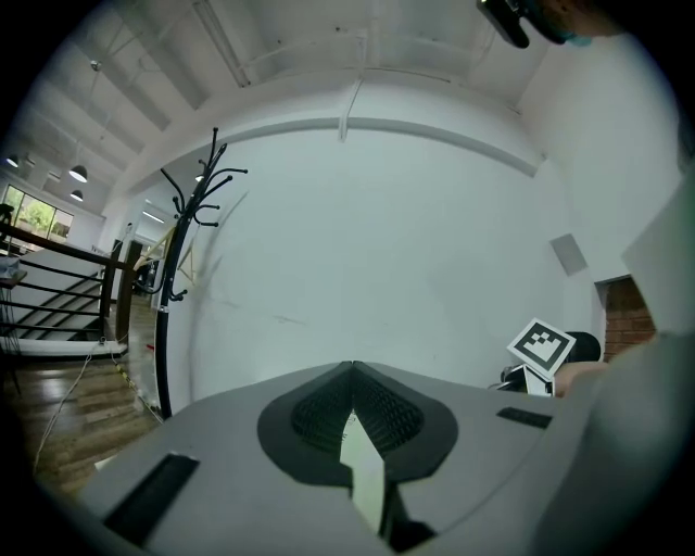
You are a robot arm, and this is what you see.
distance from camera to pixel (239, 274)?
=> approx. 653 millimetres
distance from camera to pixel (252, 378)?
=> approx. 561 millimetres
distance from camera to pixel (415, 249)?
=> approx. 600 millimetres
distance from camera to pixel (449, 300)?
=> approx. 554 millimetres
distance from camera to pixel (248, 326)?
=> approx. 605 millimetres
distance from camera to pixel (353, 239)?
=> approx. 629 millimetres
